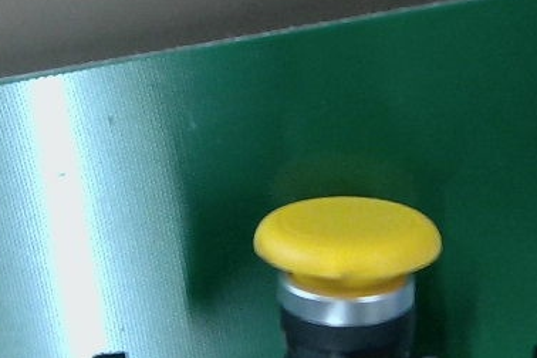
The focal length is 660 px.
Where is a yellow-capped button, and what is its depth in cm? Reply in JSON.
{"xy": [348, 247], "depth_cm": 14.0}
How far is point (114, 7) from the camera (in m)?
0.230
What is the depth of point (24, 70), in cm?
23.4
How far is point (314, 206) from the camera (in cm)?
15.7
